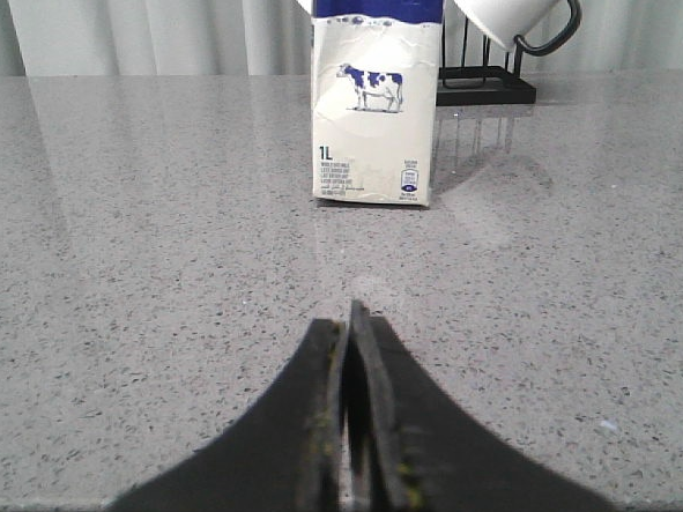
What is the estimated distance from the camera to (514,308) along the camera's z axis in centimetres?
26.1

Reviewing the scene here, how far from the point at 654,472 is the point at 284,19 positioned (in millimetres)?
675

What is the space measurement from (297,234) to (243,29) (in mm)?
495

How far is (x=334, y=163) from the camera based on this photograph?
346 mm

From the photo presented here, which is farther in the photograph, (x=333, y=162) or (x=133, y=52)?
(x=133, y=52)

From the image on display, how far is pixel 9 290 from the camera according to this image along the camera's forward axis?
28.4 centimetres

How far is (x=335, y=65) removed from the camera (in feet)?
1.05

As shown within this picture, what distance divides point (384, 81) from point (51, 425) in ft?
0.76

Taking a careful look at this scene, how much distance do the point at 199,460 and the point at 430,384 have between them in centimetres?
3.8

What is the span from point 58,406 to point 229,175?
9.32 inches

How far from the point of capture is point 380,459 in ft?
0.24

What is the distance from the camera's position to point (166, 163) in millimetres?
443

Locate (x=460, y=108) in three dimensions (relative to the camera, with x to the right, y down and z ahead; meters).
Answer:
(0.122, -0.152, 0.574)

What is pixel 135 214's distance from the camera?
361 millimetres

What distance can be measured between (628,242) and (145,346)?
25.5cm

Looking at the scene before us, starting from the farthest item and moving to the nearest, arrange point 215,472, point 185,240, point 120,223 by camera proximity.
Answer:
point 120,223 > point 185,240 > point 215,472

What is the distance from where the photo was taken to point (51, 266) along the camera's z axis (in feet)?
1.00

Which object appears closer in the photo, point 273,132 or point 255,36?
point 273,132

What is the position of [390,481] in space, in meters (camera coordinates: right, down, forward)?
(0.006, 0.026, 0.067)

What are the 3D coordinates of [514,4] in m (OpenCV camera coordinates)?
(0.157, -0.228, 0.503)

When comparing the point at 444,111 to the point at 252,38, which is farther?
the point at 252,38

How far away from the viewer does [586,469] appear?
0.18 meters

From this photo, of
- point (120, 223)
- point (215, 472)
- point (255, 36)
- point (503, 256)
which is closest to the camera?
point (215, 472)
